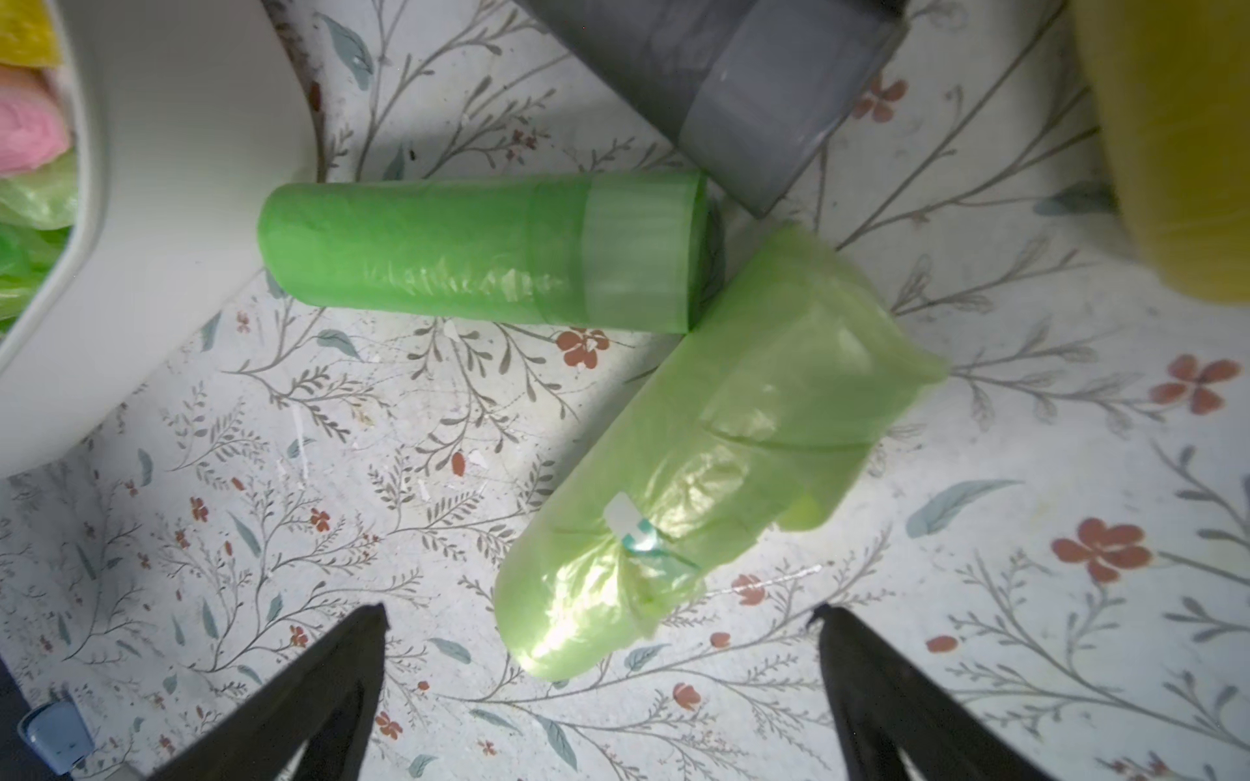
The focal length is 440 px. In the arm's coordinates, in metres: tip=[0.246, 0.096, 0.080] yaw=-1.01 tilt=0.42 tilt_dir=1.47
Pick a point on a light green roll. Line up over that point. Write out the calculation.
Light green roll: at (736, 448)
Going straight down, the gripper lands at: (639, 565)
Gap right in the image ≈ 0.023 m
Gap up in the image ≈ 0.034 m
Image right, in the arm's axes = (cos(yaw), sin(yaw)) = (cos(-1.01), sin(-1.01)) = (0.532, -0.847)
Image up, in the arm's axes = (-sin(yaw), cos(yaw)) = (0.847, 0.532)
Move = gap right × image right + gap up × image up = 0.023 × (0.532, -0.847) + 0.034 × (0.847, 0.532) = (0.041, -0.001) m
Target = tip + move = (0.246, 0.096) + (0.041, -0.001) = (0.287, 0.095) m
Distance to move = √(0.041² + (-0.001)²) = 0.041 m
Lined up to begin with (within 0.02 m)? 0.041 ≥ 0.02, so no
